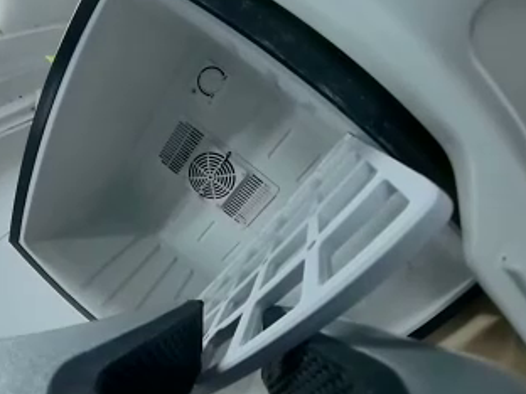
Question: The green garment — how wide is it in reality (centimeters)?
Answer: I don't see the green garment anywhere in the frame.

Question: Locate a round fan vent with one point.
Answer: (209, 172)

